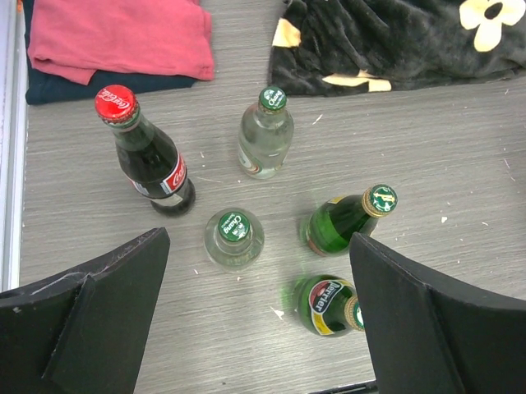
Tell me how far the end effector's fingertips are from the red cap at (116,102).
Close to 142 millimetres.
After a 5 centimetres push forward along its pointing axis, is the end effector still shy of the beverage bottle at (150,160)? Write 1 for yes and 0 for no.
1
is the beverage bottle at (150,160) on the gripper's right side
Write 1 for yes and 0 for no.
0
